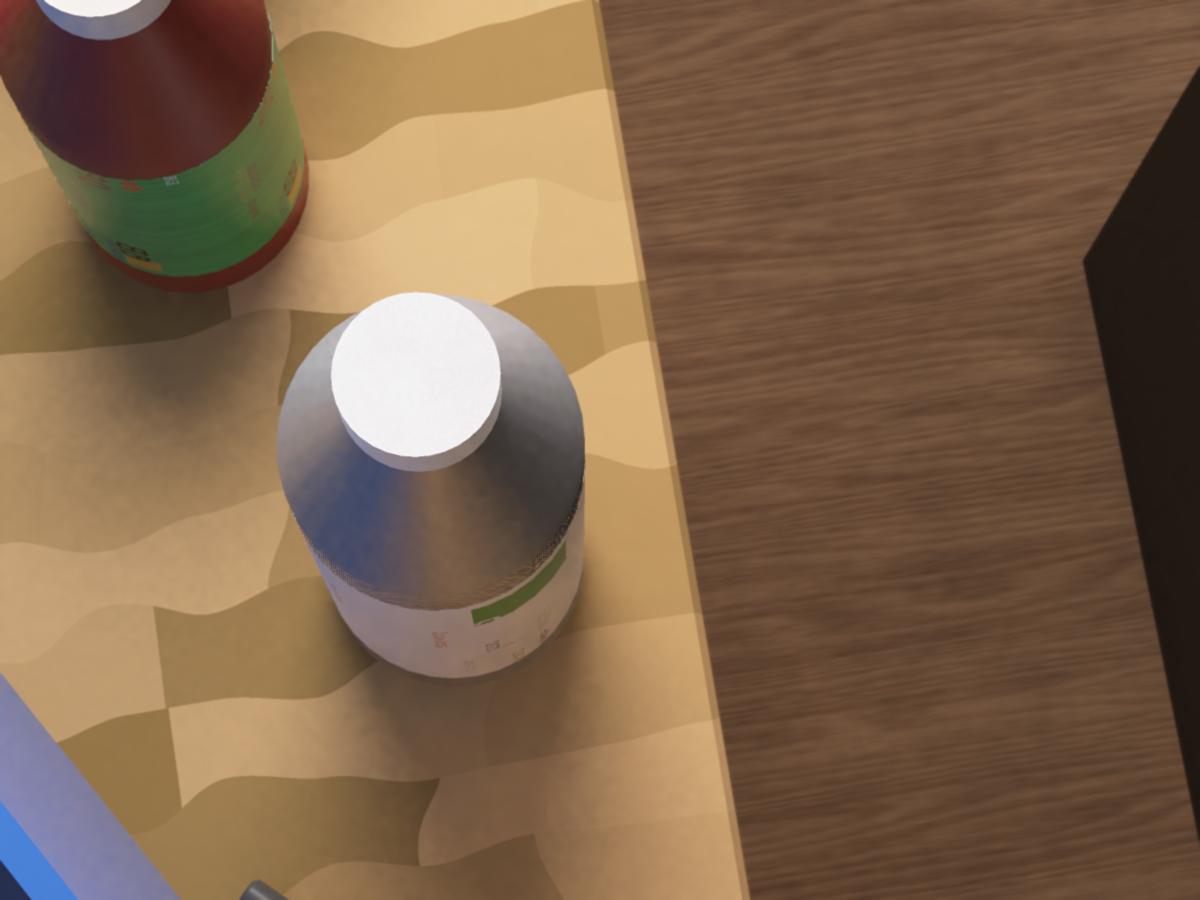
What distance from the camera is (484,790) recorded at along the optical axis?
0.704 meters

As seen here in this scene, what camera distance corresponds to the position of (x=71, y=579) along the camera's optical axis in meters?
0.714

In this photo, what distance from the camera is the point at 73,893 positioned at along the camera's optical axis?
480 millimetres

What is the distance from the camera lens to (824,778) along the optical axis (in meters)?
1.592

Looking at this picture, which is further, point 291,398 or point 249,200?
point 249,200

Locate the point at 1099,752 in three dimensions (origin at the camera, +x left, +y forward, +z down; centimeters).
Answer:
(-26.5, 159.6, 16.1)

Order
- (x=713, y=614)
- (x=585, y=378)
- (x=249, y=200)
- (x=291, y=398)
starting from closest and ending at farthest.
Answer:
(x=291, y=398), (x=249, y=200), (x=585, y=378), (x=713, y=614)

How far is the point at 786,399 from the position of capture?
1.636 metres

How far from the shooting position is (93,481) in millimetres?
719

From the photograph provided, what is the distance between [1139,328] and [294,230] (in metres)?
0.882

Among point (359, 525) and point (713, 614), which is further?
point (713, 614)

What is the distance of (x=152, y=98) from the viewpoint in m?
0.614

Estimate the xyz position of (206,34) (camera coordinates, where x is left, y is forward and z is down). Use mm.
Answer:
(80, 614, -85)

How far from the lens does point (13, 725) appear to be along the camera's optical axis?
2.049ft

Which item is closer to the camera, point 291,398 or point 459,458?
point 459,458

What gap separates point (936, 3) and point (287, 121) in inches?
41.42

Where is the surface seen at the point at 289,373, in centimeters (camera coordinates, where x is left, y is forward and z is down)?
(7.5, 72.5, -1.8)

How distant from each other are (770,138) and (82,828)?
1.122 metres

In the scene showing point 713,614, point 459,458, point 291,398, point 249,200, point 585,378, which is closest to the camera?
point 459,458

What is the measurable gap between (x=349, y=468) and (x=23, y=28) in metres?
0.126

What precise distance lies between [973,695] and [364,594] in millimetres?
1035

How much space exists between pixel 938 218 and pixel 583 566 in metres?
0.975

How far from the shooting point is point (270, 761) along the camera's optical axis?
70.5 centimetres
